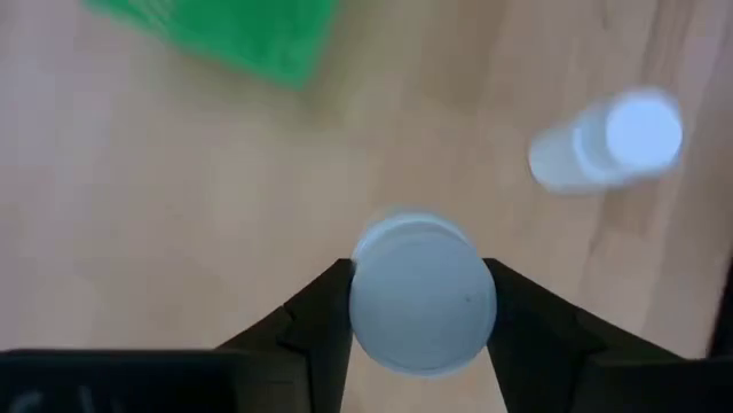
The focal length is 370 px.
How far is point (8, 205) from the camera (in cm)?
22.3
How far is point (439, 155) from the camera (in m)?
0.23
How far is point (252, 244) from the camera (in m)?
0.23
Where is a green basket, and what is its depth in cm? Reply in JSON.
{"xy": [263, 34], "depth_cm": 23.3}
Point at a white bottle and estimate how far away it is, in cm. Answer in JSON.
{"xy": [616, 147], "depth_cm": 16.5}
